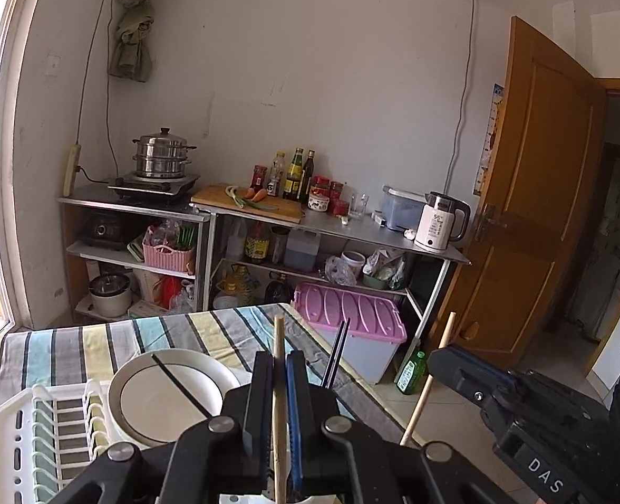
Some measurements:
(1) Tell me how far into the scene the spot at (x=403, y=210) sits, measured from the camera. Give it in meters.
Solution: 1.500 meters, roughly.
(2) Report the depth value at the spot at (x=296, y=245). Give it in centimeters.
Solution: It's about 161.6 centimeters away.
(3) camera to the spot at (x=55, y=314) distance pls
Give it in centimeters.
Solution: Somewhere near 122.6 centimeters.
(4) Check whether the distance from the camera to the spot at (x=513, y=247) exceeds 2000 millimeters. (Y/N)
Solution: N
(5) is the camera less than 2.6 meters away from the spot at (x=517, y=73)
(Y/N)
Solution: Y
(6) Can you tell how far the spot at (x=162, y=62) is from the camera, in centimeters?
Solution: It's roughly 138.8 centimeters from the lens.
